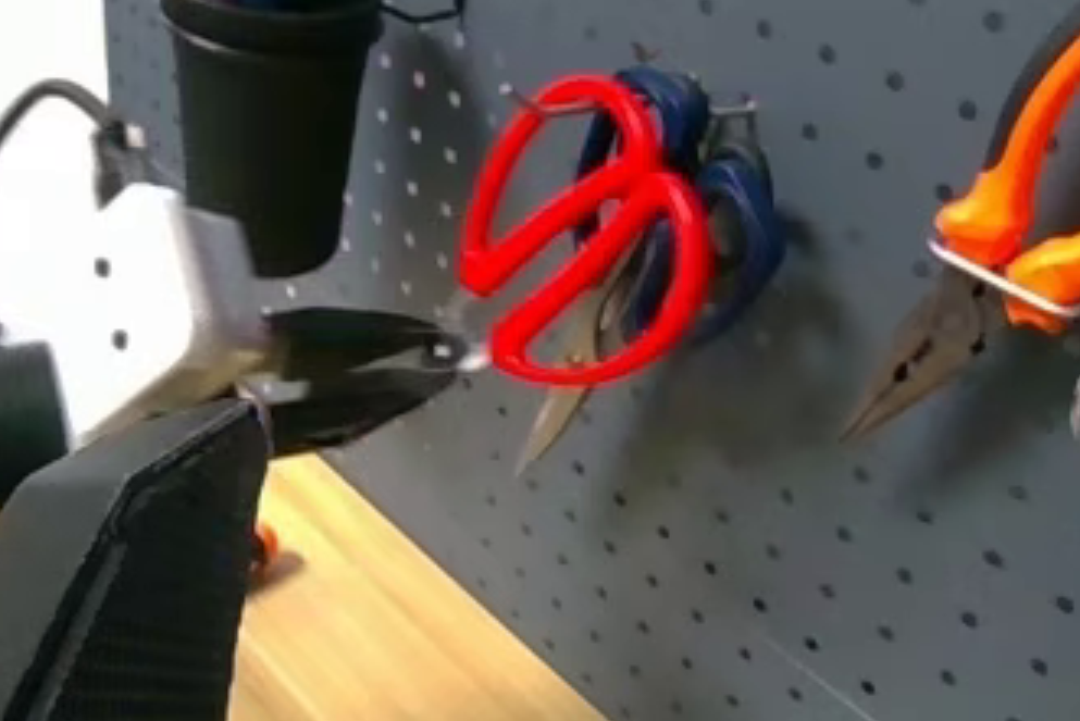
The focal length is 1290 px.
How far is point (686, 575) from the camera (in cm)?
51.5
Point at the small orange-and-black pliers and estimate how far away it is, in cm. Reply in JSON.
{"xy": [1039, 288], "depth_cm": 32.0}
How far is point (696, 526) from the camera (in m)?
0.500
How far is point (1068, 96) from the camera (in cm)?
30.6
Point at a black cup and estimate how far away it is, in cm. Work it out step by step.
Pixel: (269, 76)
Endpoints: (181, 104), (357, 104)
Span in the image = 357 − 181 = 176 px
True span ≈ 6.6 cm
Distance = focal length × true span ÷ span in the image = 1290 × 6.6 ÷ 176 = 48.4 cm
